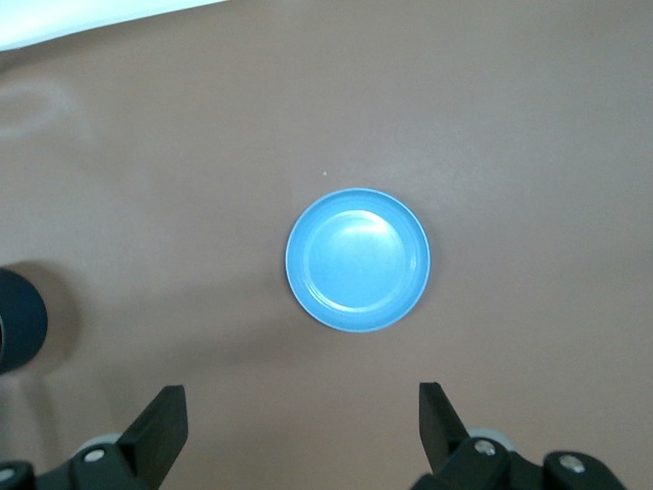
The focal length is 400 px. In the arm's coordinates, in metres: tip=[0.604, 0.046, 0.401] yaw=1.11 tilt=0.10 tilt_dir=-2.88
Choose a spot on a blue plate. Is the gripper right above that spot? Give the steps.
Blue plate: at (357, 252)
Going straight down, the gripper lands at: (337, 277)
Gap right in the picture ≈ 0.029 m
Gap up in the picture ≈ 0.034 m
Picture right, in the arm's axes = (cos(yaw), sin(yaw)) = (cos(1.11), sin(1.11)) = (0.445, 0.896)
Picture up, in the arm's axes = (-sin(yaw), cos(yaw)) = (-0.896, 0.445)
Move = gap right × picture right + gap up × picture up = 0.029 × (0.445, 0.896) + 0.034 × (-0.896, 0.445) = (-0.018, 0.041) m
Target = tip + move = (0.604, 0.046) + (-0.018, 0.041) = (0.586, 0.087) m
Length of the move = √((-0.018)² + 0.041²) = 0.045 m
Lined up (within 0.02 m)? 0.045 ≥ 0.02, so no
